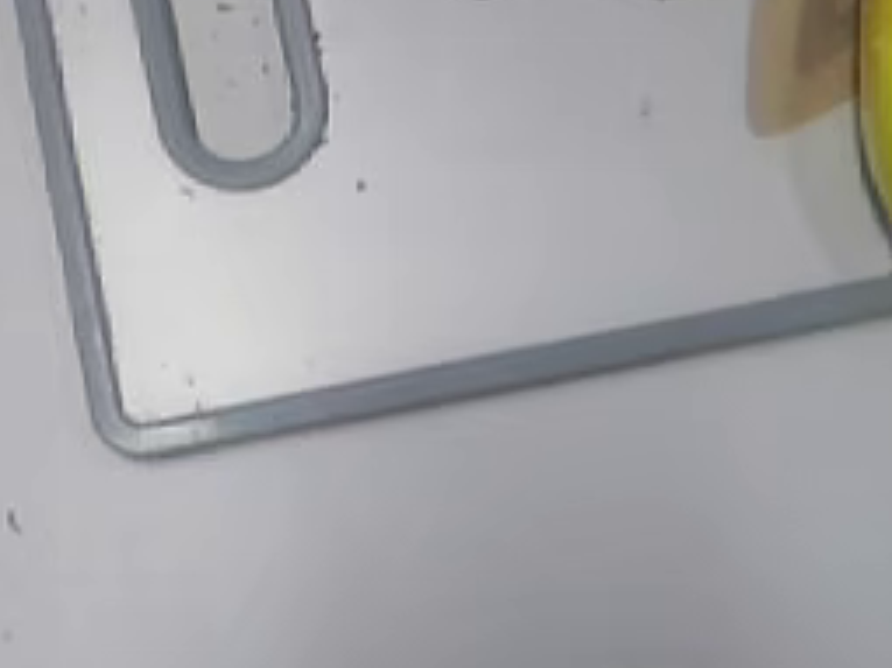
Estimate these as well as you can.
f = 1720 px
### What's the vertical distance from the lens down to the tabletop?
About 39.0 cm

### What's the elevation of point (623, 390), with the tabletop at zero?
About 0.0 cm

